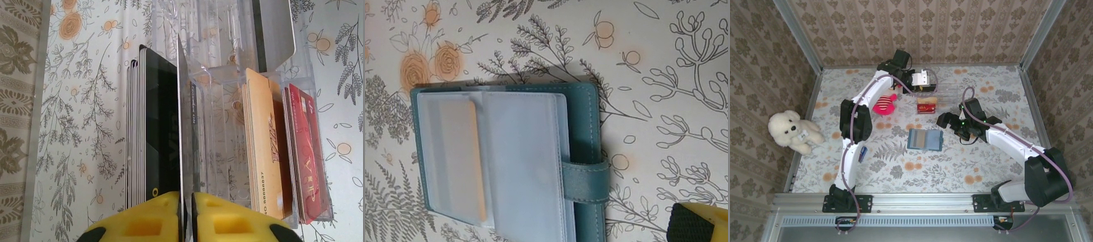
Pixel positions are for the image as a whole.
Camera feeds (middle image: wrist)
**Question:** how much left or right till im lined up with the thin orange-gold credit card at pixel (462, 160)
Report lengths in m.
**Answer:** 0.033 meters to the left

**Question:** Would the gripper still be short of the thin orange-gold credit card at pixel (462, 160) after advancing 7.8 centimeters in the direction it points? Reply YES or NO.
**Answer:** YES

